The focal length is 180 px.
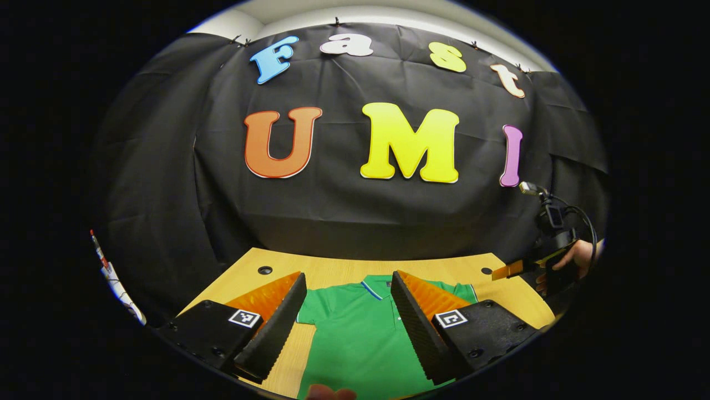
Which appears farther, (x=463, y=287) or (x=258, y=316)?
(x=463, y=287)

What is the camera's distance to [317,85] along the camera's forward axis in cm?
52.5

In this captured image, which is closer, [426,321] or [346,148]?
[426,321]

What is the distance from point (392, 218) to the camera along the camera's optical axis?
588 mm

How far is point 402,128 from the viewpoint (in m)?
0.529

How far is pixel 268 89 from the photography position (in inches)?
20.54

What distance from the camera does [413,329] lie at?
0.249 ft

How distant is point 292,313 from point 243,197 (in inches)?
24.56

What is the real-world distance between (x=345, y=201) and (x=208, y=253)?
657 millimetres

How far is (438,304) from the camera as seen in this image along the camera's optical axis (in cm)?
8.3

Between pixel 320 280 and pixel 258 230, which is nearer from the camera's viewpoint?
pixel 320 280

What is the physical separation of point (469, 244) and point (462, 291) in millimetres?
309

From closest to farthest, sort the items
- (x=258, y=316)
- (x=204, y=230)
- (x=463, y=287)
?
(x=258, y=316), (x=463, y=287), (x=204, y=230)

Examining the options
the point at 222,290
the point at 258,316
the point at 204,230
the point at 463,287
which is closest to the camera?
the point at 258,316

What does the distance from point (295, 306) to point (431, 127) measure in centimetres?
64.5

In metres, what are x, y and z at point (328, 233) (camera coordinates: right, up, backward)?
(-0.087, -0.119, -0.618)

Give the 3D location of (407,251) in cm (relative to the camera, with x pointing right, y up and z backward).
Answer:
(20.9, -20.9, -64.0)

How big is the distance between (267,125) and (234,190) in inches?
11.95

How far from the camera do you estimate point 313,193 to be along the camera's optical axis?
1.926 feet

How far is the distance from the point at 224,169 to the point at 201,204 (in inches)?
7.87

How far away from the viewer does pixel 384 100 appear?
0.522 m

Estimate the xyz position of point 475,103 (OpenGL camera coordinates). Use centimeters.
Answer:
(52.3, 48.3, -50.3)

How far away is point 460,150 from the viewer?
52.7 cm
